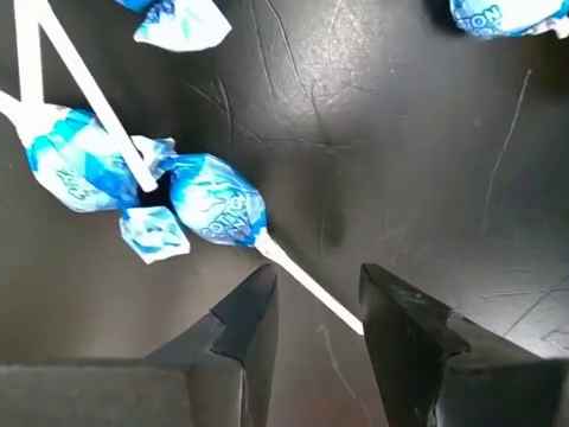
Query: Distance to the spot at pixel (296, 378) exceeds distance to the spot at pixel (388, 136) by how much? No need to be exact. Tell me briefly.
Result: About 0.03 m.
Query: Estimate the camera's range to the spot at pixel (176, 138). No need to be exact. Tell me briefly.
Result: About 0.10 m.
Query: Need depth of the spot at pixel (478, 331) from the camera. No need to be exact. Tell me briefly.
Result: 0.07 m from the camera.
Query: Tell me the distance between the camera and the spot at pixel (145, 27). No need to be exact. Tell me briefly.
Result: About 0.08 m.
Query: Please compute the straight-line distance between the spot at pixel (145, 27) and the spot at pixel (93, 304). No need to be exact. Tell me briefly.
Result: Looks like 0.08 m.
